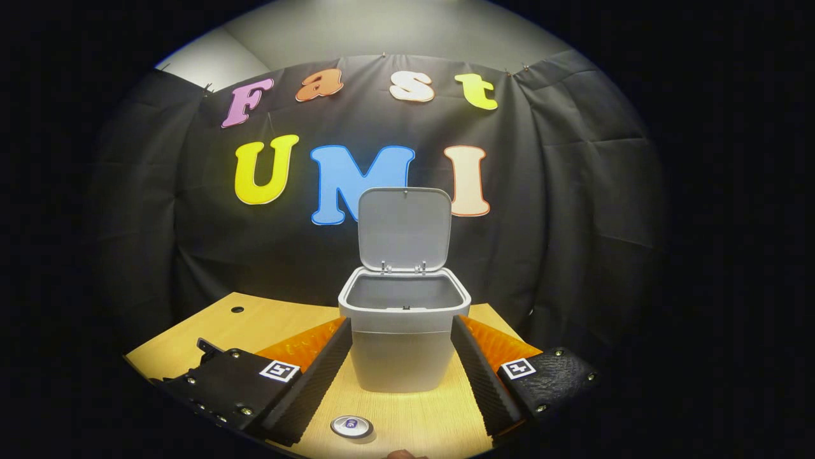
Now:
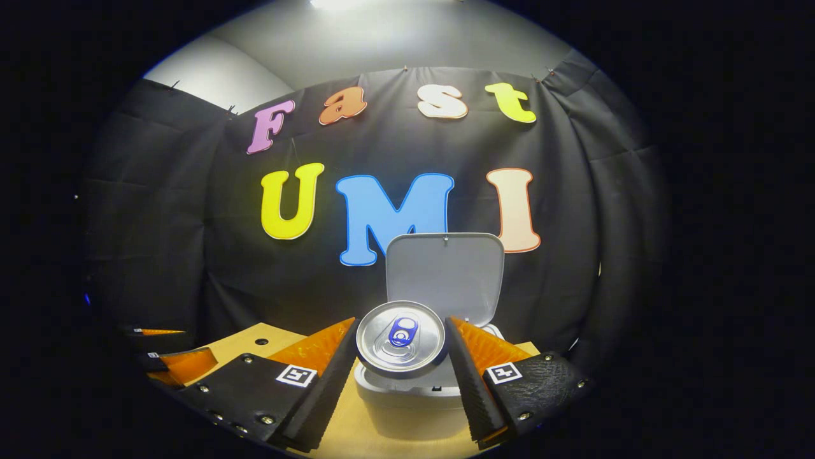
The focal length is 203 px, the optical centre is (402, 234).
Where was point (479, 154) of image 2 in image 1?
[440, 133]
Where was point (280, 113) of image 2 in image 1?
[258, 90]
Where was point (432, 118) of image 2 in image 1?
[401, 100]
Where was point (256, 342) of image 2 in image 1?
[232, 310]
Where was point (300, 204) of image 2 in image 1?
[274, 171]
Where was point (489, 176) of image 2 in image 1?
[446, 151]
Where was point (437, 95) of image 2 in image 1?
[409, 81]
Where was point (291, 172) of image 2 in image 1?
[267, 143]
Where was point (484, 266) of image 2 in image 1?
[437, 218]
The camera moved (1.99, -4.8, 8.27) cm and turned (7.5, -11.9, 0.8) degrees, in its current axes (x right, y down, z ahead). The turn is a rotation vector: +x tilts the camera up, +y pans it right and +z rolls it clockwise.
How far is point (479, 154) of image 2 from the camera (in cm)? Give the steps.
Match in image 1: (440, 133)
Lens distortion: too large to triangulate
Depth by eye ≈ 55.0 cm
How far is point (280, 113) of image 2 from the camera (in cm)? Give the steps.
Match in image 1: (258, 90)
Lens distortion: too large to triangulate
Depth by eye ≈ 64.2 cm
